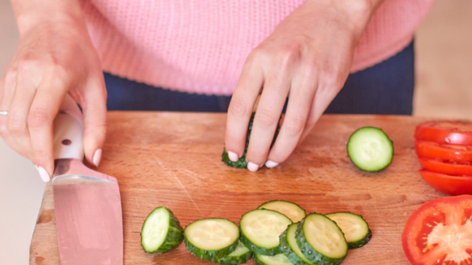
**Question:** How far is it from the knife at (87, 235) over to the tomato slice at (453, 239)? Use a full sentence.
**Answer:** The knife at (87, 235) and the tomato slice at (453, 239) are 26.0 cm apart.

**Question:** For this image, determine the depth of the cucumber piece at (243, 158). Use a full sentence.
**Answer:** In camera coordinates, the cucumber piece at (243, 158) has a depth of 68.7 cm.

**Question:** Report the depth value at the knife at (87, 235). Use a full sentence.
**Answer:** The distance from the camera to the knife at (87, 235) is 60.3 cm.

